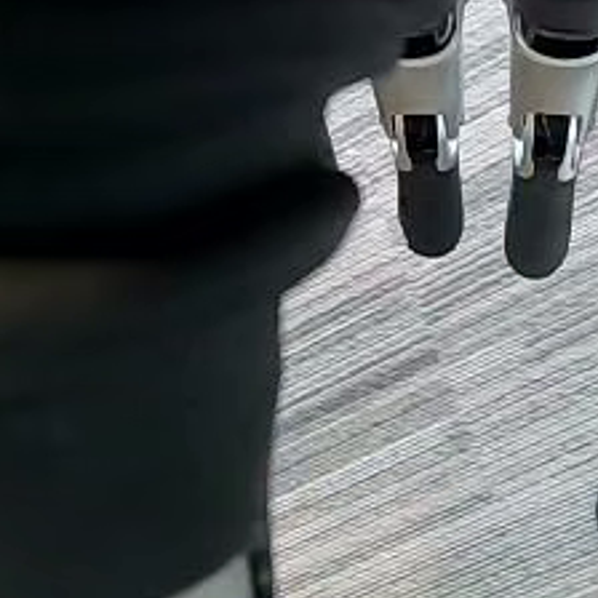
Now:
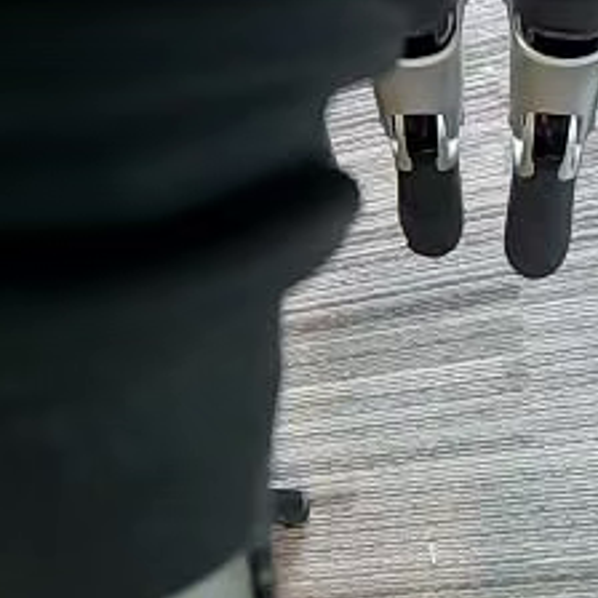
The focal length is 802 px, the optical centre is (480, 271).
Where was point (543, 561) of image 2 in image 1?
out of view
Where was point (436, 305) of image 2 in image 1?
[362, 391]
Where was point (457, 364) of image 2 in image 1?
[398, 442]
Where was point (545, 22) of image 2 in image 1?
on the gripper
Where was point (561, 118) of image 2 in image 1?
on the gripper
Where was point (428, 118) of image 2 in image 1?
on the gripper
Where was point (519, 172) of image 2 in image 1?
on the gripper
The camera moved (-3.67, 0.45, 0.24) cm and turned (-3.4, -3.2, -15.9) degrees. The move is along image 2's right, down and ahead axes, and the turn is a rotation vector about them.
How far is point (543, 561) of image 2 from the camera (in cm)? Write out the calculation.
In image 1: out of view, so can't triangulate
Depth: about 54.8 cm
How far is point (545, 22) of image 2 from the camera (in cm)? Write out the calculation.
In image 1: it moves with the camera, so can't triangulate
Depth: about 11.4 cm
